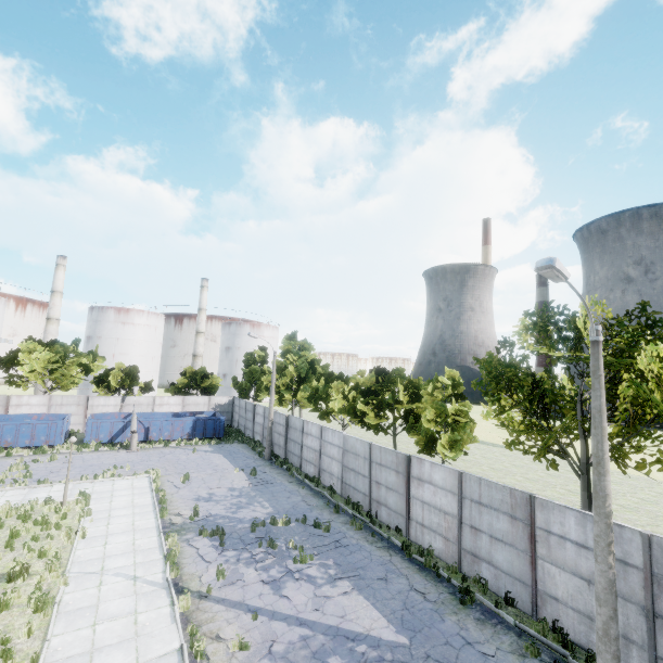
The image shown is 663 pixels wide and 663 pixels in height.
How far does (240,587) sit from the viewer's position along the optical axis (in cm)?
1183

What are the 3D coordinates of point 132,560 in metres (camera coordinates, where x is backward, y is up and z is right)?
(-13.18, -8.67, -7.49)

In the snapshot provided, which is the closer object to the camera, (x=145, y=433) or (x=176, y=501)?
(x=176, y=501)

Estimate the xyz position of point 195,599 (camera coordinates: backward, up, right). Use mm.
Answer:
(-11131, -8580, -4327)

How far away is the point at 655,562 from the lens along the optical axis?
8.56 m

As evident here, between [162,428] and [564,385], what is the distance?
3250cm

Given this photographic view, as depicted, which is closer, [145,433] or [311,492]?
[311,492]

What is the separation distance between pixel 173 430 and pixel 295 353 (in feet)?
45.3

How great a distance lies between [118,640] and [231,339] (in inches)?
2705

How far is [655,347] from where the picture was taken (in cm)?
1242

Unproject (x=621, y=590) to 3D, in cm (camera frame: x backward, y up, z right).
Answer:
(-907, -686, 764)

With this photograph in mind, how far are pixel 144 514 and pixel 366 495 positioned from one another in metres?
11.2

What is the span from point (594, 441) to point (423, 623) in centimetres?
740

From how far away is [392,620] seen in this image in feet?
34.7

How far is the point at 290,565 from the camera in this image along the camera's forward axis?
1316cm

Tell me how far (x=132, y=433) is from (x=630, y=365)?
33.6m

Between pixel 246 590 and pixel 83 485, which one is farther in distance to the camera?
pixel 83 485

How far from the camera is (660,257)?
68713 millimetres

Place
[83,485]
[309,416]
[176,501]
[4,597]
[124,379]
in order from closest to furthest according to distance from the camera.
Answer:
[4,597], [176,501], [83,485], [124,379], [309,416]

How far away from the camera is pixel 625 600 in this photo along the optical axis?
29.4 ft

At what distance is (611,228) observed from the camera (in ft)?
244

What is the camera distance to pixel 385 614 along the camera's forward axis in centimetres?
1080

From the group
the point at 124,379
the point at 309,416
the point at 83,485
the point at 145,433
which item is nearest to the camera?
the point at 83,485
